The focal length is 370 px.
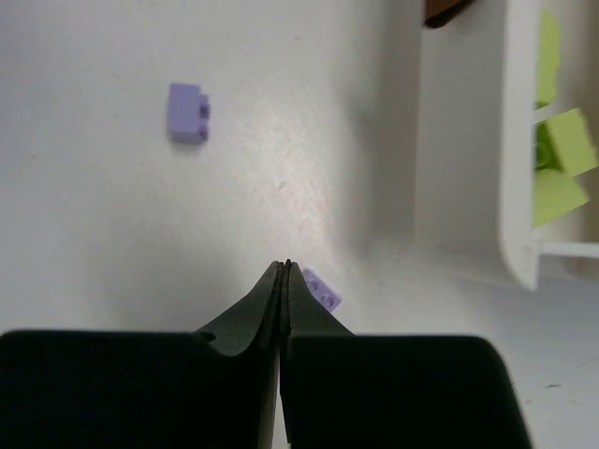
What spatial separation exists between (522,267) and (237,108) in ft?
0.700

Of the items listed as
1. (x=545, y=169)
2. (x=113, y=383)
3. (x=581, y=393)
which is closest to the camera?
(x=113, y=383)

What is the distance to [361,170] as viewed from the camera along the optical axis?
28.4cm

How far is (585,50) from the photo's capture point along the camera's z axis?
0.221 meters

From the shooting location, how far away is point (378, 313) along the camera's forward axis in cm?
28.5

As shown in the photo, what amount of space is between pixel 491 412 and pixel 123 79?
0.970ft

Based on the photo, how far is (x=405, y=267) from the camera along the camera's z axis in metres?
0.289

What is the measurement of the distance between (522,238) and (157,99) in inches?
9.62

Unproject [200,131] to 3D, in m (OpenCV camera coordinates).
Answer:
(-0.066, -0.066, 0.243)

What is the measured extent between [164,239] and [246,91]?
12.5 cm

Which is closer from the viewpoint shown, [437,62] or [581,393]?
[437,62]

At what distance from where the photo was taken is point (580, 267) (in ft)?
0.759

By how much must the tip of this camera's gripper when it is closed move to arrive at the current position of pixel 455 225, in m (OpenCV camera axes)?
(0.079, -0.018, 0.022)

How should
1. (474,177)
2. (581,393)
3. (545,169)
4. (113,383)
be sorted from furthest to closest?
(581,393) → (545,169) → (474,177) → (113,383)

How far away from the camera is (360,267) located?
0.930ft

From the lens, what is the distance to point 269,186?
27.3 centimetres

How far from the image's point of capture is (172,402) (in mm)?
30

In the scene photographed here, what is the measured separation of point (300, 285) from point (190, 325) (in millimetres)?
177

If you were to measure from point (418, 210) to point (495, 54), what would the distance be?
0.087m

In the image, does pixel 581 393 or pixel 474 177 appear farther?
pixel 581 393

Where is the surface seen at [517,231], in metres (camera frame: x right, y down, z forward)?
(0.083, 0.001, 0.138)

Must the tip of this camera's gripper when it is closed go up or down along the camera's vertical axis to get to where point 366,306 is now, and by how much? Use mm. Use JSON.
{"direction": "down", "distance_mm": 42}

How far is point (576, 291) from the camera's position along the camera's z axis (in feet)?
1.020

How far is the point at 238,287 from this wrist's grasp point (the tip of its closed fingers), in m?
0.129

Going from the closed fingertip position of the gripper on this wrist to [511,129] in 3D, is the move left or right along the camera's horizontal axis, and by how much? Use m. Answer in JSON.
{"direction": "right", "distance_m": 0.087}

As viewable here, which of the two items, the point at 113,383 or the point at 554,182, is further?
the point at 554,182

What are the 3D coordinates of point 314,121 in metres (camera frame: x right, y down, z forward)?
(0.011, -0.083, 0.279)
